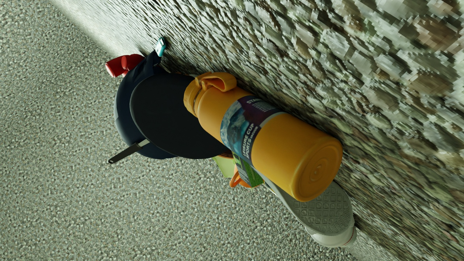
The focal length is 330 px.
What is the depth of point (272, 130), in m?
0.379
